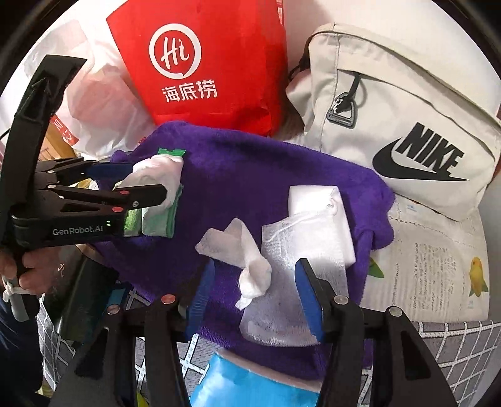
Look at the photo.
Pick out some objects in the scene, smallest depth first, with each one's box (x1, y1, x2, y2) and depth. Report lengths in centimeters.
crumpled white tissue: [288, 186, 356, 268], 17.1 cm
crumpled white tissue: [195, 218, 271, 310], 17.3 cm
purple towel: [96, 122, 394, 380], 23.6 cm

